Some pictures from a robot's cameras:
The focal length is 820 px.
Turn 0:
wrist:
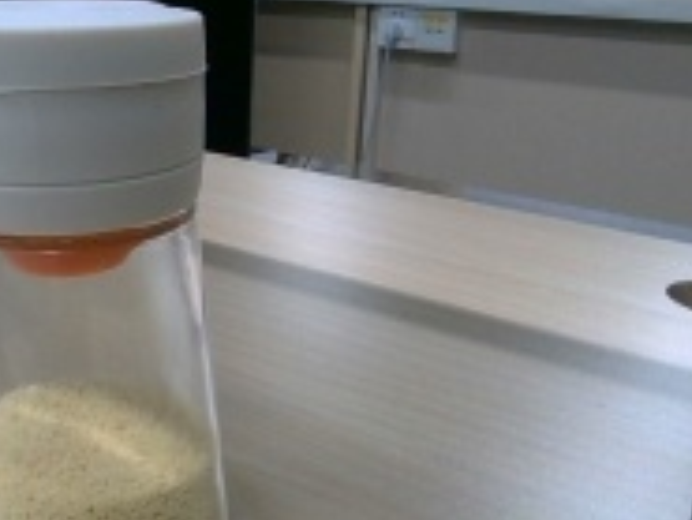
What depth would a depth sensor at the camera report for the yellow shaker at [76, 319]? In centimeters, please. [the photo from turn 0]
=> ~14.0 cm
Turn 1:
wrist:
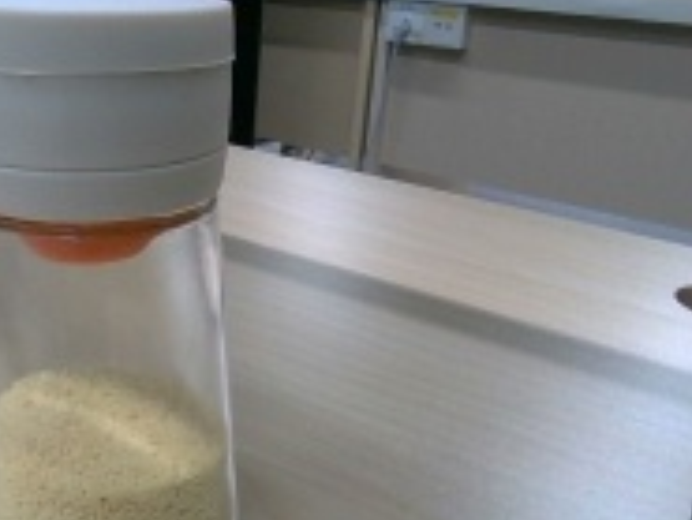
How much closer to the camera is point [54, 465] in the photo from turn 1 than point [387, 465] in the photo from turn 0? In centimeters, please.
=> 10.9 cm
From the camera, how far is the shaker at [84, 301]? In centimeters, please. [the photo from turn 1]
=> ~13.8 cm
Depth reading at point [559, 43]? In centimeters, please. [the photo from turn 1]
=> ~166.3 cm
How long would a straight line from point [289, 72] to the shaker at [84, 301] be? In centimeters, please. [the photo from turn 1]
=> ~194.2 cm
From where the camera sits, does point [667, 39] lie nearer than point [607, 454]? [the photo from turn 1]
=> no
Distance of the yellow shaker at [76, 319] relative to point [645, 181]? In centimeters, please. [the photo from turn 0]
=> ~162.3 cm
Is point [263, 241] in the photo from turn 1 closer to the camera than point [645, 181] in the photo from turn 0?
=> yes
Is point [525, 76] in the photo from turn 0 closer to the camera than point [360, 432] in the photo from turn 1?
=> no
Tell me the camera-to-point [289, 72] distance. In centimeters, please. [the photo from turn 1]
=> ~202.2 cm
